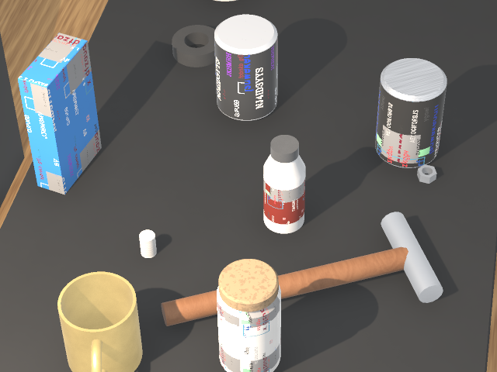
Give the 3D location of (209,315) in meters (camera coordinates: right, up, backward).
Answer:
(-0.040, -0.132, -1.276)

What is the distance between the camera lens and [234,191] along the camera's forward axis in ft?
4.65

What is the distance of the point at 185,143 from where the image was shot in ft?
4.84

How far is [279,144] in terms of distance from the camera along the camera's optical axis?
1.31 m

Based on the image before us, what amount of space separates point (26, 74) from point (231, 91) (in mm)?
263

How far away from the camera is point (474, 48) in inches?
62.83

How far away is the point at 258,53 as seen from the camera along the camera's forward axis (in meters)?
1.43

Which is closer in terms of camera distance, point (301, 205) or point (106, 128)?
point (301, 205)

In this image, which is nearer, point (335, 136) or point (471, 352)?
point (471, 352)

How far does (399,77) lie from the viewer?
4.546 ft

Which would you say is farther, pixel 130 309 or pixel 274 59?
pixel 274 59

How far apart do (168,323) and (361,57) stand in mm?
495

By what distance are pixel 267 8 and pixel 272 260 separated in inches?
17.71

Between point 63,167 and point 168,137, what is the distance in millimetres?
148

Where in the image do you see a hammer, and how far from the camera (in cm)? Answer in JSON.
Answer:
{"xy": [335, 274], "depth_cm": 129.7}

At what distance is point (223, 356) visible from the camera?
1.22 metres

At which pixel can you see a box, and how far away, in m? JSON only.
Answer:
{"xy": [60, 112], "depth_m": 1.350}

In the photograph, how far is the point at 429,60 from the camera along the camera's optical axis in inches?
62.23

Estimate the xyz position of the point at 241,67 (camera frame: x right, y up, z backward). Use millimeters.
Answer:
(-9, 138, -1439)
